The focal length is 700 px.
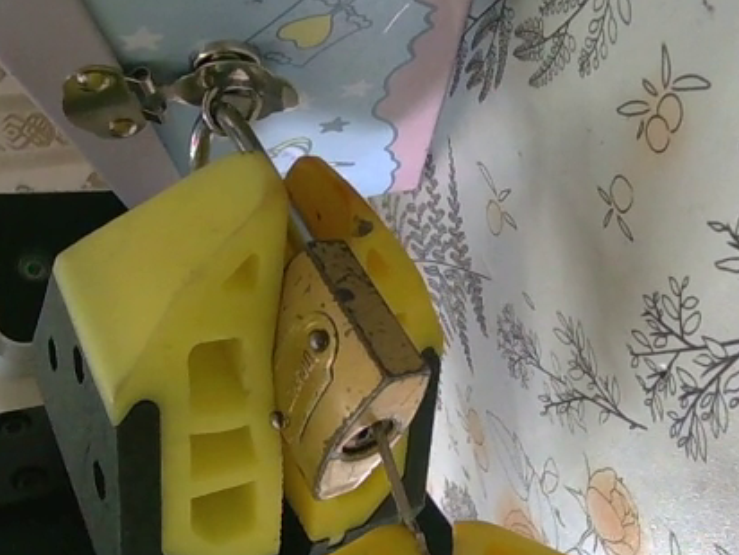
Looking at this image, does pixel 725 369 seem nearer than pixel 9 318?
Yes

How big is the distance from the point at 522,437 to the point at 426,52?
86 mm

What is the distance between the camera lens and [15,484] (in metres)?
0.139

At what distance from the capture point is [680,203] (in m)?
0.087

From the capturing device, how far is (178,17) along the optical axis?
112mm

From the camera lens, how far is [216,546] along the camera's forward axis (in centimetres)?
10.9

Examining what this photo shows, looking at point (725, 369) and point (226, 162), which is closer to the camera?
point (725, 369)

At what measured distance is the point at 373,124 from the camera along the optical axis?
158 millimetres

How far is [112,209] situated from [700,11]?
15.7cm

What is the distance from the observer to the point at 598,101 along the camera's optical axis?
10.3cm

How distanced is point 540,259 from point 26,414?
0.110m

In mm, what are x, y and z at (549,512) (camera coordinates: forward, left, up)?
(149, -40, -51)

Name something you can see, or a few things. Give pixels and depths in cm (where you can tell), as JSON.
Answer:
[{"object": "key", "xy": [404, 505]}, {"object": "small brass padlock", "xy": [347, 376], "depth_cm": 9.3}]

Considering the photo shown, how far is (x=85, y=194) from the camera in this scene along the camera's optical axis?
0.190m

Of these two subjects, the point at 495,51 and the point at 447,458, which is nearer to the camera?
the point at 495,51

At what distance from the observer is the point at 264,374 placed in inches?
4.17

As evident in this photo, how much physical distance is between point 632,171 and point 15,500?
0.408 ft

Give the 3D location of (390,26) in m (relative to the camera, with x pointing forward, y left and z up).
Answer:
(0.124, -0.004, 0.044)
